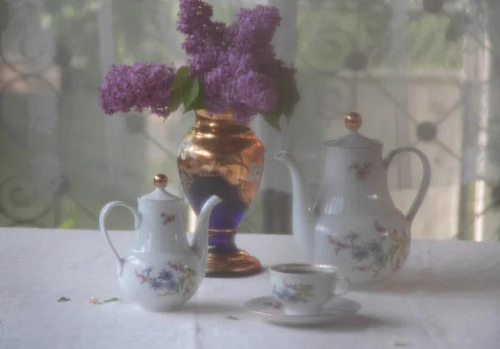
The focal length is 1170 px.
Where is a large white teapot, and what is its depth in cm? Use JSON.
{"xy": [353, 209], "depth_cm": 162.0}
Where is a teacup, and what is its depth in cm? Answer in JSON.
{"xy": [305, 286], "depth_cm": 144.5}
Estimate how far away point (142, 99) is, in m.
1.652
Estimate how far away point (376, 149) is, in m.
1.651
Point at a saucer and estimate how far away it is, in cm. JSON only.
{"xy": [281, 318], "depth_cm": 142.7}
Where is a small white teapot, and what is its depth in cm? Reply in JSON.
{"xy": [161, 251], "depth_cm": 150.0}
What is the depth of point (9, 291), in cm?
161.0
